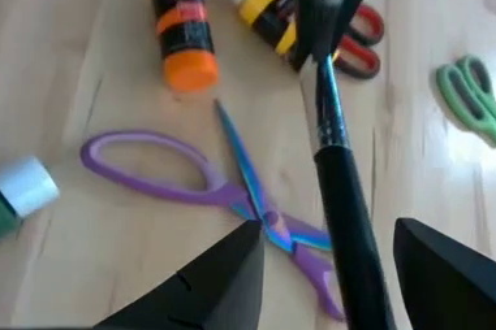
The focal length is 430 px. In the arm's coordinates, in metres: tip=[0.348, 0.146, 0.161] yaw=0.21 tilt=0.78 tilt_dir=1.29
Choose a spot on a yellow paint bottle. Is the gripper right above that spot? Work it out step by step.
Yellow paint bottle: at (262, 11)
Spot straight below the gripper: (341, 242)
Gap right in the picture ≈ 0.026 m, ignoring height (the point only appears left of the landing spot because of the viewpoint)
Gap up in the picture ≈ 0.183 m
Picture right, in the arm's axes = (cos(yaw), sin(yaw)) = (cos(0.21), sin(0.21)) = (0.978, 0.208)
Picture up, in the arm's axes = (-sin(yaw), cos(yaw)) = (-0.208, 0.978)
Move = gap right * picture right + gap up * picture up = 0.026 * (0.978, 0.208) + 0.183 * (-0.208, 0.978) = (-0.013, 0.184) m
Target = tip + move = (0.348, 0.146) + (-0.013, 0.184) = (0.335, 0.330) m
Length of the move = sqrt((-0.013)^2 + 0.184^2) = 0.184 m
Lined up (within 0.02 m)? 0.184 >= 0.02, so no
